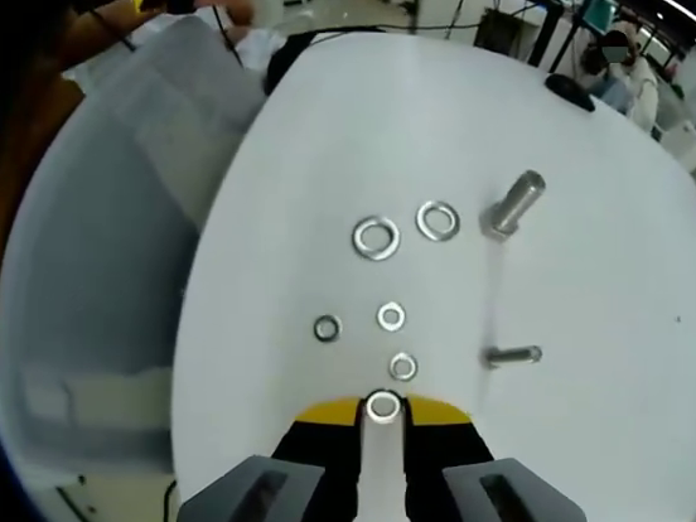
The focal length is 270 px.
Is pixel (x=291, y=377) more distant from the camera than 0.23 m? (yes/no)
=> no
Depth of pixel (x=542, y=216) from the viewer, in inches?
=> 7.7 in
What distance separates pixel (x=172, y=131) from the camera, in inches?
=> 7.8 in
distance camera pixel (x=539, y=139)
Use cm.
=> 23.2 cm
